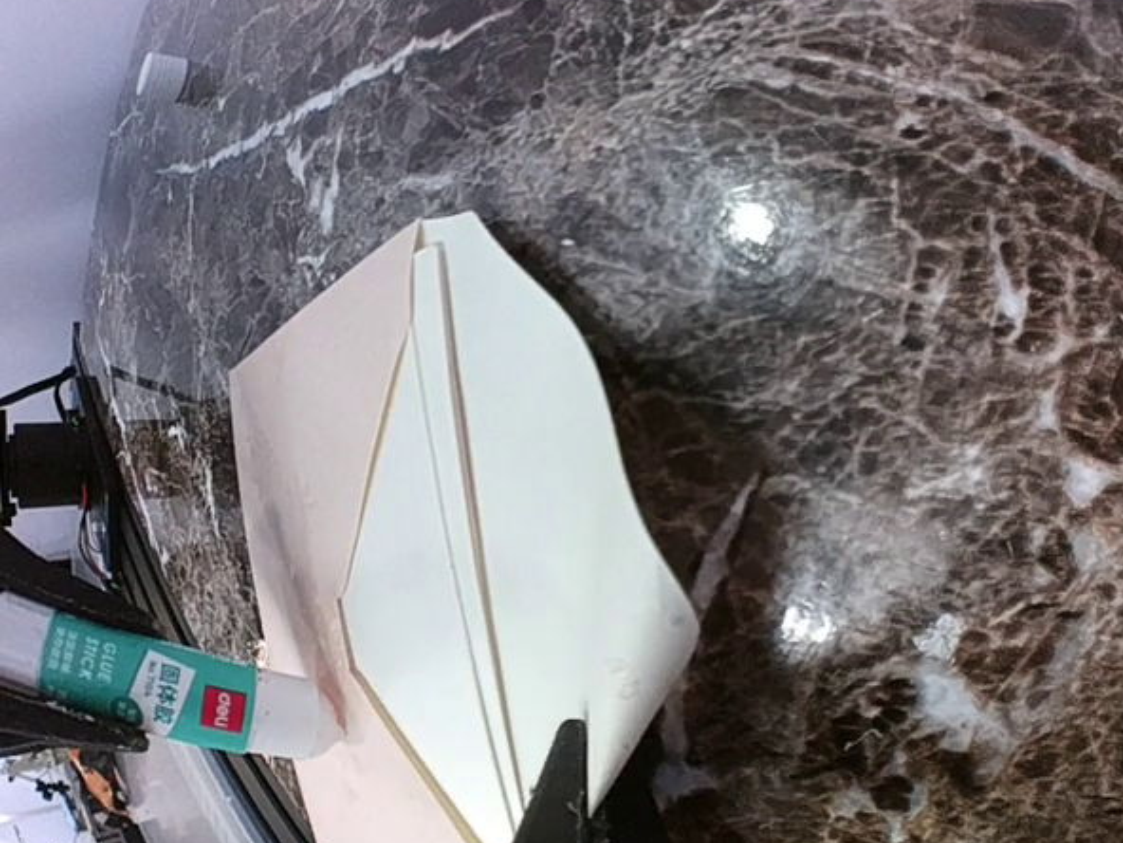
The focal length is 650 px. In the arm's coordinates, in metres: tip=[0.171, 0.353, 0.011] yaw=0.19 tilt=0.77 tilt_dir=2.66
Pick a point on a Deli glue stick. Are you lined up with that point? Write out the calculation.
Deli glue stick: at (186, 695)
Spot straight below the gripper: (604, 737)
Offset right in the picture: about -0.084 m
Offset up in the picture: about -0.009 m, ignoring height (the point only appears above the landing spot because of the viewpoint)
Picture right, in the arm's axes = (cos(yaw), sin(yaw)) = (cos(0.19), sin(0.19)) = (0.982, 0.189)
Picture up, in the arm's axes = (-sin(yaw), cos(yaw)) = (-0.189, 0.982)
Move = offset right * picture right + offset up * picture up = -0.084 * (0.982, 0.189) + (-0.009) * (-0.189, 0.982) = (-0.081, -0.025) m
Target = tip + move = (0.171, 0.353) + (-0.081, -0.025) = (0.090, 0.328) m
Distance to move = sqrt((-0.081)^2 + (-0.025)^2) = 0.085 m
Lined up (within 0.02 m)? 0.085 >= 0.02, so no
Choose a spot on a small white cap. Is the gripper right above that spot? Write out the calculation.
Small white cap: at (296, 726)
Spot straight below the gripper: (604, 737)
Offset right in the picture: about -0.077 m
Offset up in the picture: about -0.021 m
Picture right, in the arm's axes = (cos(yaw), sin(yaw)) = (cos(0.19), sin(0.19)) = (0.982, 0.189)
Picture up, in the arm's axes = (-sin(yaw), cos(yaw)) = (-0.189, 0.982)
Move = offset right * picture right + offset up * picture up = -0.077 * (0.982, 0.189) + (-0.021) * (-0.189, 0.982) = (-0.072, -0.035) m
Target = tip + move = (0.171, 0.353) + (-0.072, -0.035) = (0.099, 0.318) m
Distance to move = sqrt((-0.072)^2 + (-0.035)^2) = 0.080 m
Lined up (within 0.02 m)? 0.080 >= 0.02, so no
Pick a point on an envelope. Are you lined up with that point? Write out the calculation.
Envelope: at (461, 572)
Spot straight below the gripper: (604, 737)
Offset right in the picture: about -0.030 m
Offset up in the picture: about 0.024 m
Picture right, in the arm's axes = (cos(yaw), sin(yaw)) = (cos(0.19), sin(0.19)) = (0.982, 0.189)
Picture up, in the arm's axes = (-sin(yaw), cos(yaw)) = (-0.189, 0.982)
Move = offset right * picture right + offset up * picture up = -0.030 * (0.982, 0.189) + 0.024 * (-0.189, 0.982) = (-0.034, 0.018) m
Target = tip + move = (0.171, 0.353) + (-0.034, 0.018) = (0.137, 0.371) m
Distance to move = sqrt((-0.034)^2 + 0.018^2) = 0.038 m
Lined up (within 0.02 m)? 0.038 >= 0.02, so no
